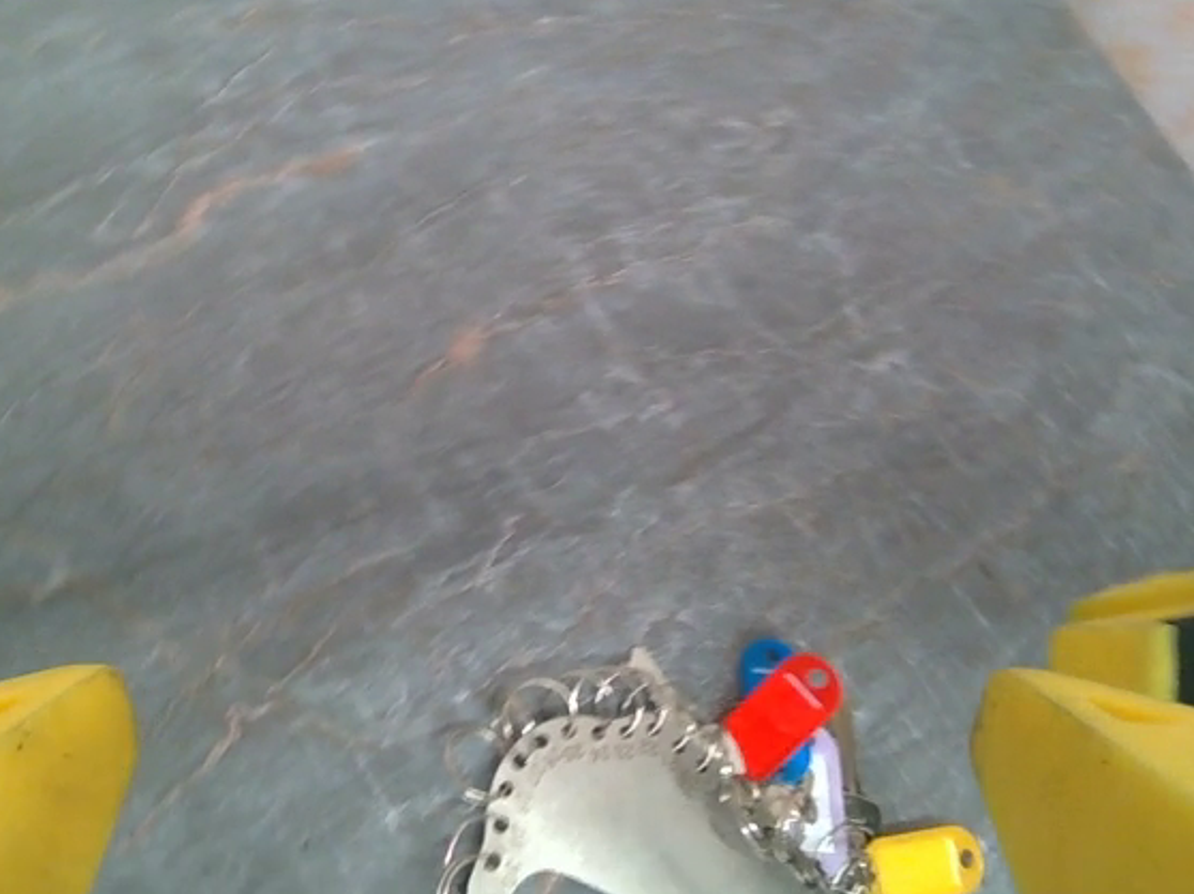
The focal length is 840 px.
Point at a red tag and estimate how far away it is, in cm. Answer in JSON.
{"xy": [797, 700], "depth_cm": 27.5}
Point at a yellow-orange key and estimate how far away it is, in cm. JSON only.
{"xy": [934, 865], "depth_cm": 27.8}
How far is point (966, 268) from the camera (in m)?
0.451
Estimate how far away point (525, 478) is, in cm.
30.9
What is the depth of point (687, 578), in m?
0.310
